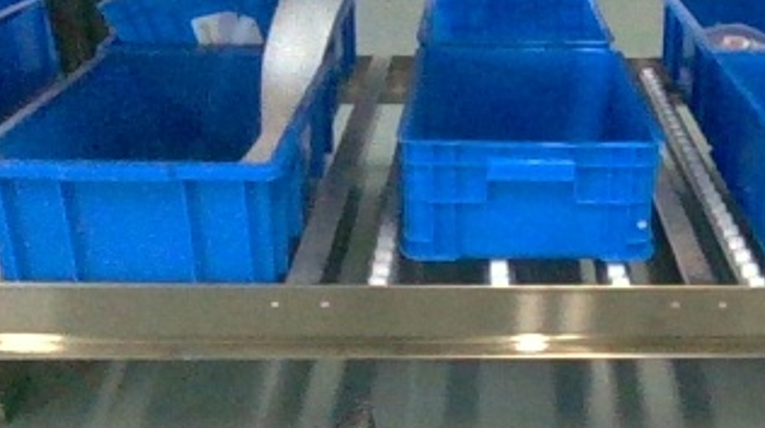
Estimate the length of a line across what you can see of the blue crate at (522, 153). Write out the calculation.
Real span ≈ 30.4 cm
Edge pixels: (403, 153), (659, 153)
Apparent span = 659 - 403 = 256 px
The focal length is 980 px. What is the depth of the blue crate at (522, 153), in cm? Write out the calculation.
Distance from the camera = focal length × real span / apparent span = 980 × 30.4 / 256 = 116.4 cm
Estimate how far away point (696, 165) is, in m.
1.582
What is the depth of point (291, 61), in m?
1.469
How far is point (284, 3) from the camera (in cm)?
149.2
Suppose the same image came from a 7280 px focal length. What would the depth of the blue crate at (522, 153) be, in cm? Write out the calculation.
Distance from the camera = focal length × real span / apparent span = 7280 × 30.4 / 256 = 864.5 cm
